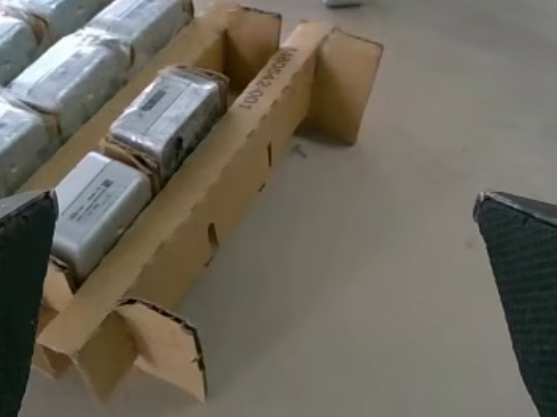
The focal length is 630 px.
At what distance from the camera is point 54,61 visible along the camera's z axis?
23.5 cm

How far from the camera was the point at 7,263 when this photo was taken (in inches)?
3.01

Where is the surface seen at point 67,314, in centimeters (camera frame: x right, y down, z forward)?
(-6.2, 3.1, 17.9)

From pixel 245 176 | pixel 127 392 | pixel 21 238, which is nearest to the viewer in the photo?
pixel 21 238

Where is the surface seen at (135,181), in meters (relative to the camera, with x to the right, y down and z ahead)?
(-0.047, -0.009, 0.201)

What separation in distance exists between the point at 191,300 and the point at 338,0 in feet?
0.663

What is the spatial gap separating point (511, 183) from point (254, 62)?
0.391 feet

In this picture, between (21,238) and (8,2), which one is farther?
(8,2)

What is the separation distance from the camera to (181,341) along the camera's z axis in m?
0.176

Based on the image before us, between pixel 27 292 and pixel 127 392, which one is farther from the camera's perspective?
pixel 127 392

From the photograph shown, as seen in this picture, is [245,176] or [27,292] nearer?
[27,292]

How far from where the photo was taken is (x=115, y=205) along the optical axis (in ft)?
0.638

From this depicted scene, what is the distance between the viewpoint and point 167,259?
201mm

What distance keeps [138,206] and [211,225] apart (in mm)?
30

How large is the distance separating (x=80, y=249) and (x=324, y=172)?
11.9 centimetres

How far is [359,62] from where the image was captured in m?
0.254

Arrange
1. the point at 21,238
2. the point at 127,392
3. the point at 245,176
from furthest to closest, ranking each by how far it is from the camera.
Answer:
the point at 245,176 > the point at 127,392 > the point at 21,238

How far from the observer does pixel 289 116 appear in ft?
0.847

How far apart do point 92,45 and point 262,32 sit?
7.4cm

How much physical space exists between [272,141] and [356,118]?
4.3cm

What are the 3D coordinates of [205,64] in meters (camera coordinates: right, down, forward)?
(-0.032, -0.063, 0.269)

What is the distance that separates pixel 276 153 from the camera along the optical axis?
0.257 m

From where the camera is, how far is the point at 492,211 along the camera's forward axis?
10.0 centimetres
